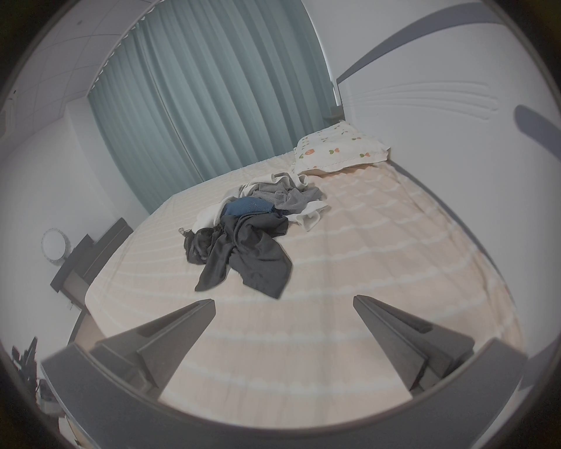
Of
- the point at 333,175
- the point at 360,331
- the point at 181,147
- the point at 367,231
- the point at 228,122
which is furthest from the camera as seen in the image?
the point at 181,147

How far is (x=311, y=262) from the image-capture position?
31.7 cm

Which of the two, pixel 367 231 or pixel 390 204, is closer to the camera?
pixel 367 231

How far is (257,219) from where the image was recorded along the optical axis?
39.3cm

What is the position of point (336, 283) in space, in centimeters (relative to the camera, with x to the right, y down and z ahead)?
(10.6, 10.9, 26.2)

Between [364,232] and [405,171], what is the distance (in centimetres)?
30.3

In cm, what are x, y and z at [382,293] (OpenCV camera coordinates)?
(17.5, 11.6, 21.4)

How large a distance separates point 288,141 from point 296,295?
151.6cm

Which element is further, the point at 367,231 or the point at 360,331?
the point at 367,231

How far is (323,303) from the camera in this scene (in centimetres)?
24.1

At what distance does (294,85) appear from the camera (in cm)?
108.8

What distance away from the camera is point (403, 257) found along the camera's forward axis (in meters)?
0.244

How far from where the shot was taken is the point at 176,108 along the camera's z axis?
123.0 centimetres

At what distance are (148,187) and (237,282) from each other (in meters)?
2.738

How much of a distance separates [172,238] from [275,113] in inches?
54.11

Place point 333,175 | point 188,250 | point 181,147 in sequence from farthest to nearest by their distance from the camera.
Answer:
point 181,147, point 333,175, point 188,250

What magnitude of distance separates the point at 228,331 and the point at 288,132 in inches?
62.95

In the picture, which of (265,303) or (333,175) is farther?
(333,175)

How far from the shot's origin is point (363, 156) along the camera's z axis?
0.541 metres

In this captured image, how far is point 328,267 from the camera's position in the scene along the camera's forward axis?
294mm

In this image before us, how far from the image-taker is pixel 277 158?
110.9 cm

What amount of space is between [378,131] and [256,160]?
4.299 ft

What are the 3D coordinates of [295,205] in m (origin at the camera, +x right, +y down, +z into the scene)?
(0.045, -0.054, 0.422)
